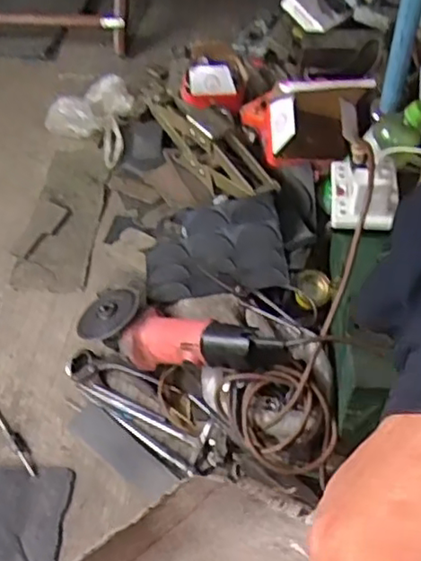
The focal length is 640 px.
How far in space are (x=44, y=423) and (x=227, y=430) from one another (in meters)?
0.230

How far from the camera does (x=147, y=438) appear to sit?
0.777 m

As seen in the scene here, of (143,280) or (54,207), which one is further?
(54,207)

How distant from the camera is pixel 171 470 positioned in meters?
0.751

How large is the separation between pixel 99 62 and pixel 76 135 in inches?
7.90

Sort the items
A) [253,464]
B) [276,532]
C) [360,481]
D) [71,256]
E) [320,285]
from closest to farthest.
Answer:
1. [360,481]
2. [276,532]
3. [253,464]
4. [320,285]
5. [71,256]

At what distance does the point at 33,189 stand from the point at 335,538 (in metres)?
0.895

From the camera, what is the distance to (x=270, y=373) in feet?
2.445

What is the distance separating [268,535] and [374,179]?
0.489 m

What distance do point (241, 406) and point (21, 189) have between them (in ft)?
1.666

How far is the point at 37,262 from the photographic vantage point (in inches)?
37.12

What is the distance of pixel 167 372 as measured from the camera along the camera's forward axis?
2.685ft

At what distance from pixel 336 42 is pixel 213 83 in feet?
0.632

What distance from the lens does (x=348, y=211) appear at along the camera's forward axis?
0.752 m

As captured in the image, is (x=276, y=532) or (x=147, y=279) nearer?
(x=276, y=532)

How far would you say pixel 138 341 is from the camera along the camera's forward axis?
0.786 metres

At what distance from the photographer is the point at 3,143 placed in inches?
41.65

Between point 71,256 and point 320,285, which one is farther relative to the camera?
point 71,256

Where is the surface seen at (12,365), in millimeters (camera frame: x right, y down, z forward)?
(-262, 113, 841)

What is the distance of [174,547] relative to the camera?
0.975 ft

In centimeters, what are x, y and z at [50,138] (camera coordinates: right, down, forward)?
(-26.4, -23.4, 105.5)

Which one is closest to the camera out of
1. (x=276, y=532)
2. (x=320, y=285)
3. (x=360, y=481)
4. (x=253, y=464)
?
(x=360, y=481)

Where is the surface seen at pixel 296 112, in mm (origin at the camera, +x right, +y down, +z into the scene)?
(115, -225, 861)
